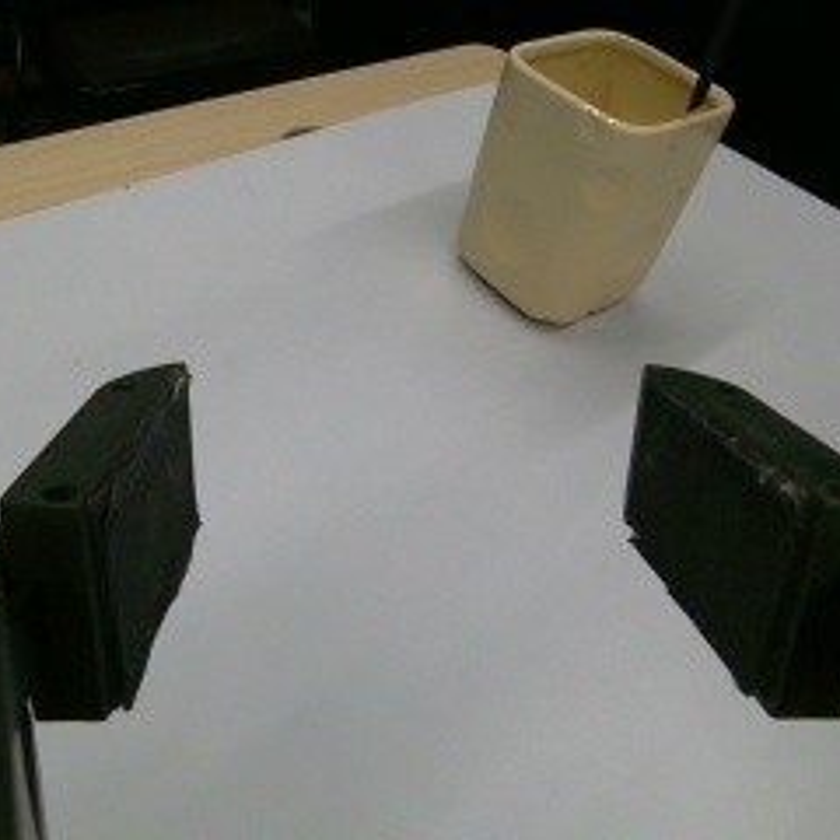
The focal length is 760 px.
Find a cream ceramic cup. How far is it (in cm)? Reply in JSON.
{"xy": [596, 145], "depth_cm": 30.4}
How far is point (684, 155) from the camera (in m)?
0.317
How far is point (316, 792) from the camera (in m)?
0.222
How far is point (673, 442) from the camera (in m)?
0.096
